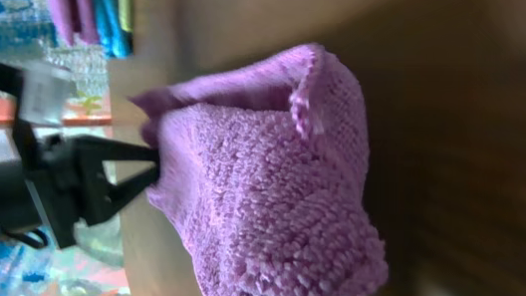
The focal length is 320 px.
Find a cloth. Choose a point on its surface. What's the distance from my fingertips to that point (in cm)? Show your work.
Where the fingertips would meet: at (273, 287), depth ≈ 9.5 cm
Cloth: at (76, 17), depth ≈ 42.4 cm
Forward = object depth - fingertip depth = 42.4 - 9.5 = 32.9 cm
Right of the fingertips ≈ -26.2 cm
Down from the fingertips ≈ -23.5 cm
Straight-line distance = √(forward² + right² + down²) = √(32.9² + (-26.2)² + (-23.5)²) = 48.2 cm
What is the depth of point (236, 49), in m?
0.170
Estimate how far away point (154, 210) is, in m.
0.431
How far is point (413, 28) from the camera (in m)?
0.082
